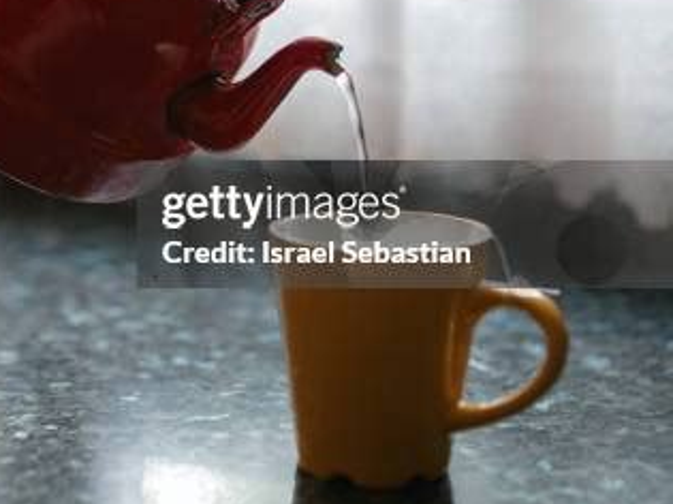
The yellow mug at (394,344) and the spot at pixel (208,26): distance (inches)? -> 6.4
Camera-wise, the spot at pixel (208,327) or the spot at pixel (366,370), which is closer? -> spot at pixel (366,370)
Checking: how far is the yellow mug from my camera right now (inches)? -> 40.7
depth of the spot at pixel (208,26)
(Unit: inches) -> 39.3
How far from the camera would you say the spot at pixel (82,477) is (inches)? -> 42.3
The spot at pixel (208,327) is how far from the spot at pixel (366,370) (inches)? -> 11.0
